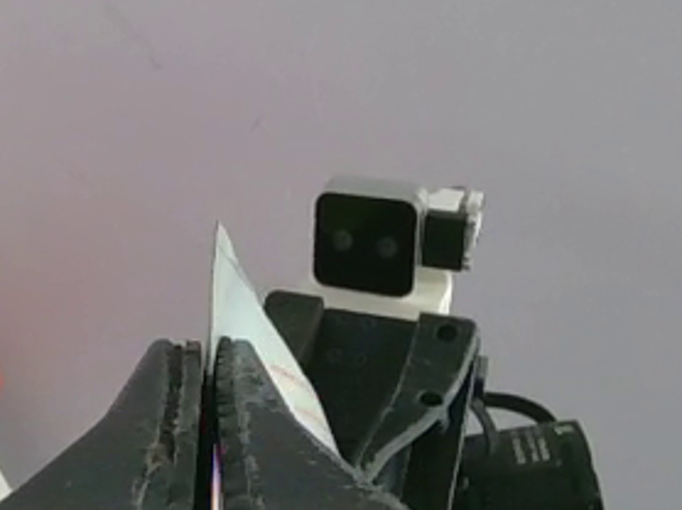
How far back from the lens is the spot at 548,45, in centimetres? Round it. Approx. 74 cm.
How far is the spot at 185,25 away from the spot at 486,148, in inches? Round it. Approx. 10 in.
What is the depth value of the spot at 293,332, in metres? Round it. Approx. 0.36 m.
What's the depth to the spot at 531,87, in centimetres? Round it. Approx. 74 cm.
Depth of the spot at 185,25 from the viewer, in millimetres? Approx. 774 mm.
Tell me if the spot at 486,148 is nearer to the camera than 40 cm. No.
